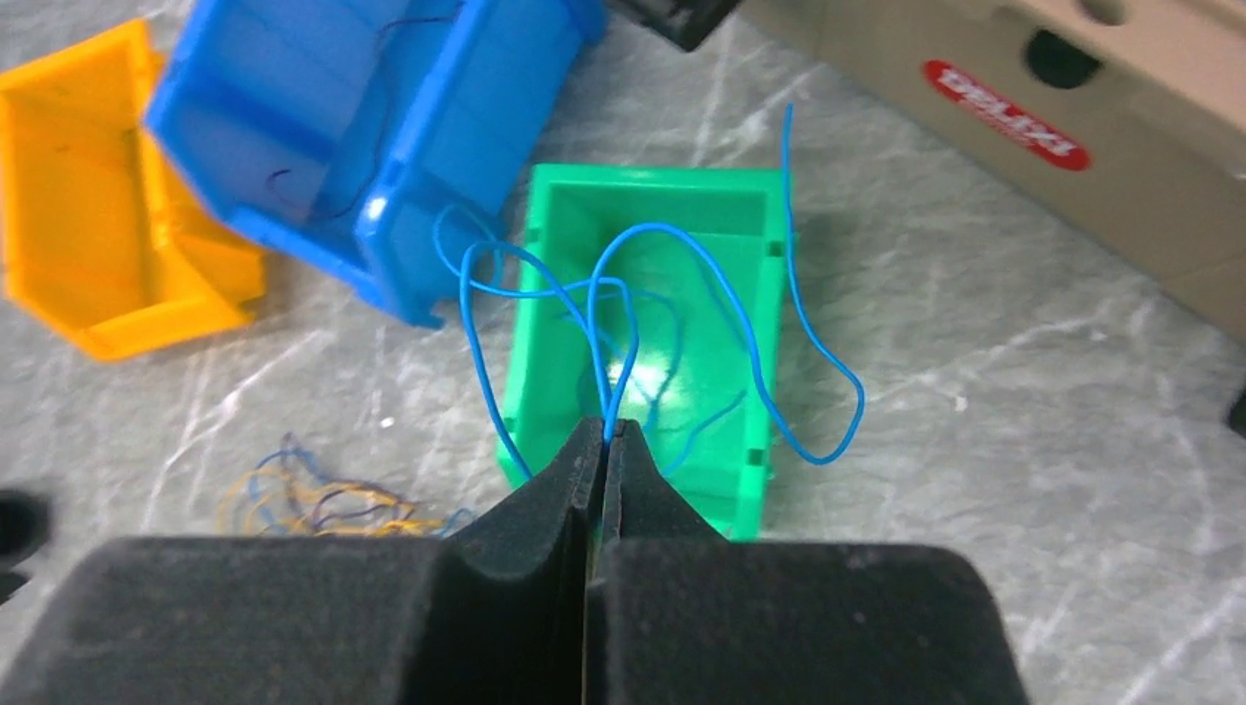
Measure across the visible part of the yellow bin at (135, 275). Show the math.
True size ~ 18.4 cm
Opposite edges: (46, 58), (164, 346)
Size in pixels = sqrt((164 - 46)**2 + (346 - 58)**2) = 311 px
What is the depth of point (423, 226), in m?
0.31
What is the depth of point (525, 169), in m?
0.39
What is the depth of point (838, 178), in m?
0.35
